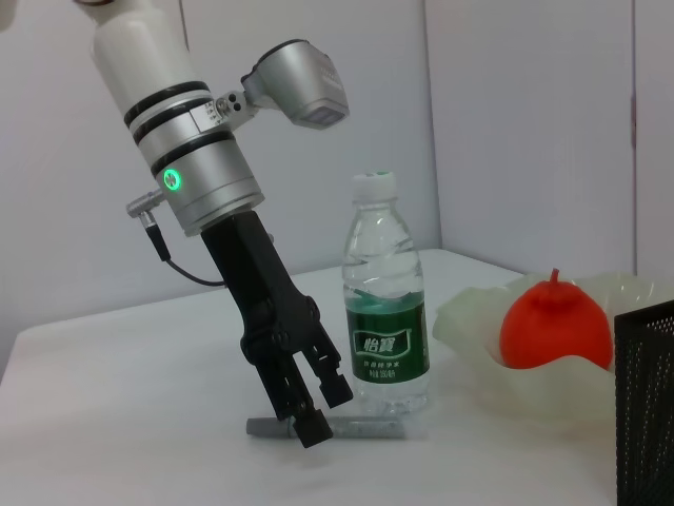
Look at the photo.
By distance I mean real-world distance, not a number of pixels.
distance from the spot at pixel (475,118) to the spot at pixel (623,374) is roughly 59 cm
distance from the spot at pixel (372,461) to the spot at pixel (516,112) is roughly 50 cm
distance from the spot at pixel (333,238) to the spot at pixel (631,287) is roughly 48 cm
The camera sees the spot at pixel (516,112) at a depth of 77 cm.
